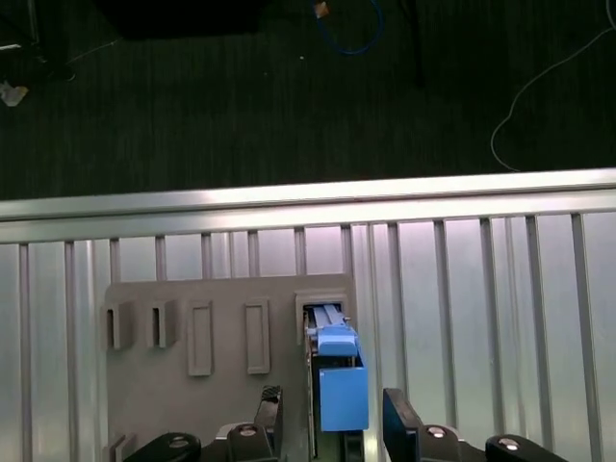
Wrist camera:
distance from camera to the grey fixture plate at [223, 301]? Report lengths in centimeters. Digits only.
31.3

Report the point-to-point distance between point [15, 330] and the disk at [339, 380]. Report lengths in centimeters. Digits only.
30.5

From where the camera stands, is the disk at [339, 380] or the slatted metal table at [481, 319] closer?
disk

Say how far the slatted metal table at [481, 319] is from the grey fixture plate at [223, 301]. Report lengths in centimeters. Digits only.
21.8

